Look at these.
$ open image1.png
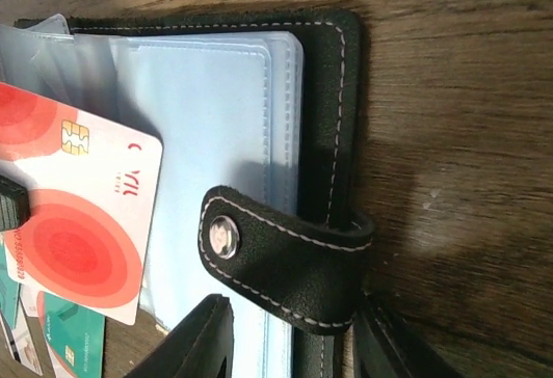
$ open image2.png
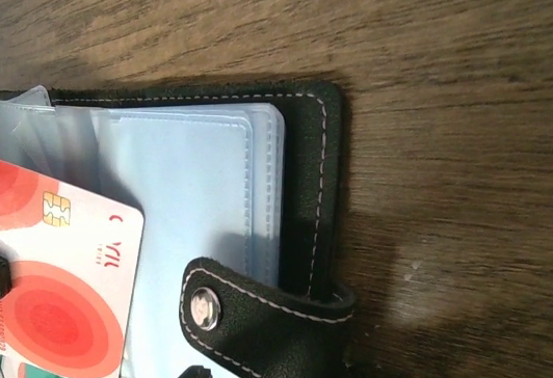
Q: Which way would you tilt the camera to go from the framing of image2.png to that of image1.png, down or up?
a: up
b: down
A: b: down
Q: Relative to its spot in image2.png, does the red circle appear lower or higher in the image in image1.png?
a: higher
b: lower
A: a: higher
